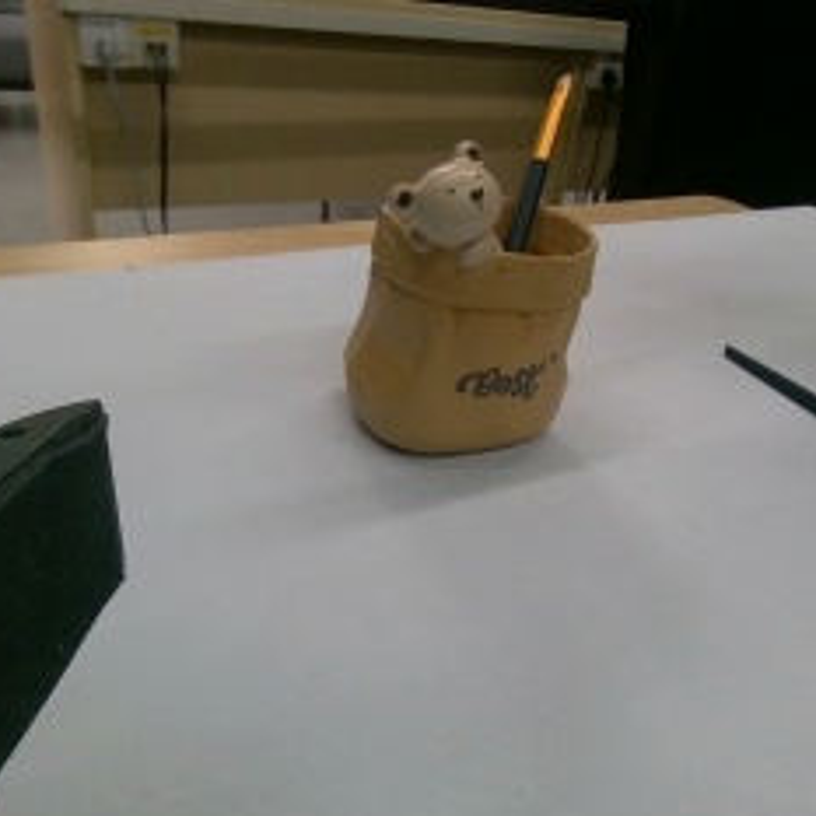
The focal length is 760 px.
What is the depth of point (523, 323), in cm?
25.2
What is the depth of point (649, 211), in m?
0.675
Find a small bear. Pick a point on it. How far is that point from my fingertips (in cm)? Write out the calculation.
Where the fingertips would meet: pixel (480, 433), depth ≈ 11.2 cm
Small bear: pixel (446, 204), depth ≈ 22.3 cm
Forward = object depth - fingertip depth = 22.3 - 11.2 = 11.1 cm
Right of the fingertips ≈ 0.0 cm
Down from the fingertips ≈ -6.5 cm
Straight-line distance = sqrt(forward^2 + right^2 + down^2) = sqrt(11.1^2 + 0.0^2 + (-6.5)^2) = 12.9 cm
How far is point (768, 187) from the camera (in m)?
1.294
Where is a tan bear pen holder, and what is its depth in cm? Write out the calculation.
Position in the image: (457, 348)
Edges: (367, 303), (564, 351)
Apparent size = sqrt((564 - 367)^2 + (351 - 303)^2) = 203 px
True size ≈ 7.1 cm
Depth = focal length * true size / apparent size = 760 * 7.1 / 203 = 26.6 cm
